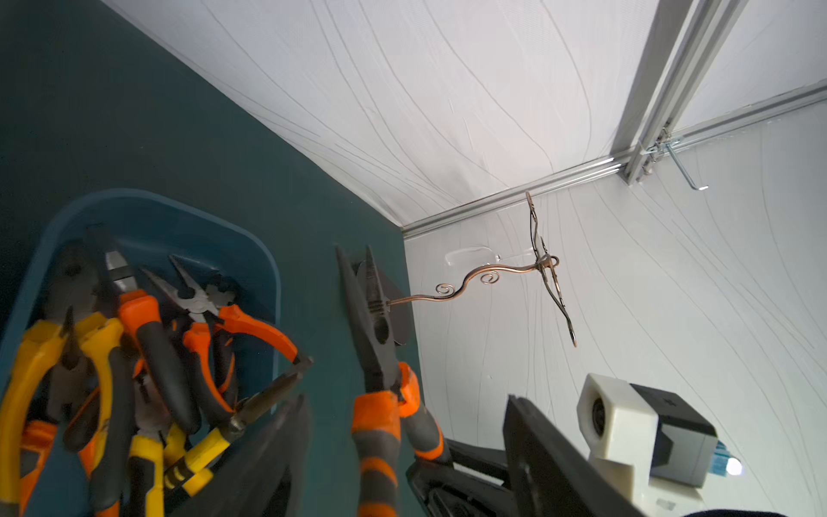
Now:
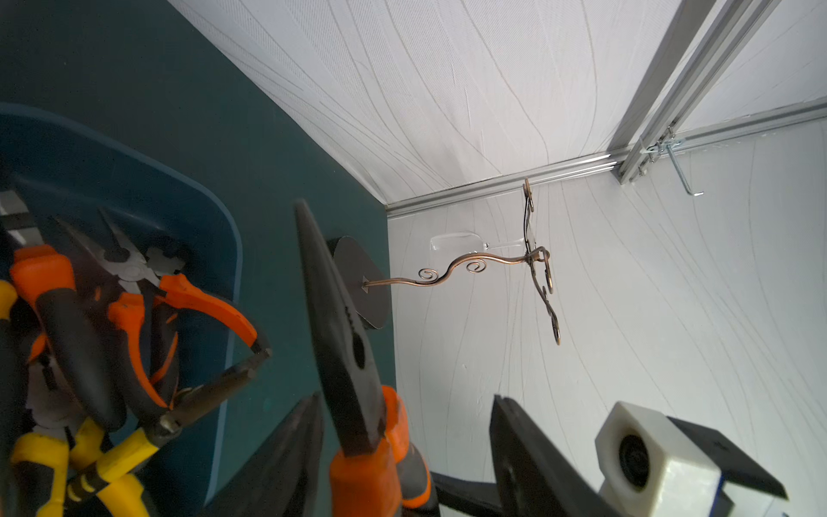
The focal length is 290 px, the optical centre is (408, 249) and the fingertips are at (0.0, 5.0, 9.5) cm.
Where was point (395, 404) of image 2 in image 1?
[408, 372]
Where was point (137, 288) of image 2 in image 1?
[203, 318]
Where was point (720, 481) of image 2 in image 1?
[658, 423]
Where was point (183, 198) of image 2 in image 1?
[232, 242]
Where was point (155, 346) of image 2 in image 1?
[218, 365]
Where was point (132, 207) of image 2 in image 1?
[193, 254]
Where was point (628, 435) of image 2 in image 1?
[596, 399]
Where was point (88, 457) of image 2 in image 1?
[176, 454]
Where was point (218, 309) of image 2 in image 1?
[264, 332]
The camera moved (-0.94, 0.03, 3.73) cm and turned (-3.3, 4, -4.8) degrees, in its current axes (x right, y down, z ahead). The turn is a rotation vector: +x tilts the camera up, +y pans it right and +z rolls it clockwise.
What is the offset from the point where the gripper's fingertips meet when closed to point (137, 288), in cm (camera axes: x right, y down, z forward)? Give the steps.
In image 1: (203, 318)
Lens distortion: small
Corrected for the turn = (203, 318) rotated by (3.3, -4, 4.8) degrees = (169, 285)
Disparity in x = 169 - 137 = 32 px
Pixels from centre = 169 - 408 = -239 px
Depth = (focal length * move right - pixels from centre * move ahead) / disparity = (290 * (-0.94) - (-239) * 3.73) / 32 = (-272.6 - (-891.47)) / 32 = 618.87 / 32 = 19.3 cm
Right of the camera ≈ -18.1 cm
Down from the camera ≈ 2.4 cm
Offset = (right, down, depth) - fingertips = (-18.1, 2.4, 19.3) - (0.0, 5.0, 9.5) = (-18.1, -2.6, 9.8) cm
If I closed now, would that point be between the fingertips? no
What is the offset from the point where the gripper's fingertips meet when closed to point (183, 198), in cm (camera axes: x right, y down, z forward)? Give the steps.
In image 1: (232, 242)
Lens distortion: small
Corrected for the turn = (232, 242) rotated by (3.3, -4, 4.8) degrees = (204, 208)
Disparity in x = 204 - 183 = 21 px
Pixels from centre = 204 - 408 = -204 px
Depth = (focal length * move right - pixels from centre * move ahead) / disparity = (290 * (-0.94) - (-204) * 3.73) / 21 = (-272.6 - (-760.92)) / 21 = 488.32 / 21 = 23.3 cm
Right of the camera ≈ -18.1 cm
Down from the camera ≈ -3.9 cm
Offset = (right, down, depth) - fingertips = (-18.1, -3.9, 23.3) - (0.0, 5.0, 9.5) = (-18.1, -8.9, 13.8) cm
If I closed now, would that point be between the fingertips? no
